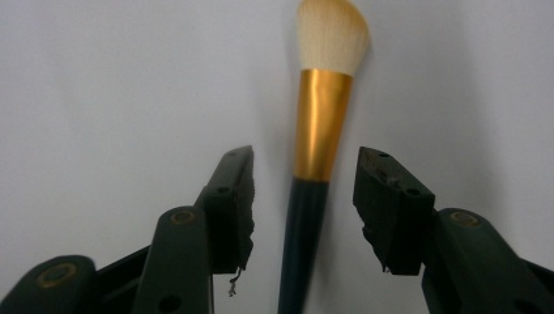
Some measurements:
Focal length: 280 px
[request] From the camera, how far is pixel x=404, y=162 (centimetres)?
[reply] 13.0 centimetres.
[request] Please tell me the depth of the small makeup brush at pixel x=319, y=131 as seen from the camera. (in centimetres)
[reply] 11.5 centimetres.
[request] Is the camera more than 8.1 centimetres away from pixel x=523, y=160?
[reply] Yes.
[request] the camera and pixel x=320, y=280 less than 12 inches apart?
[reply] Yes.
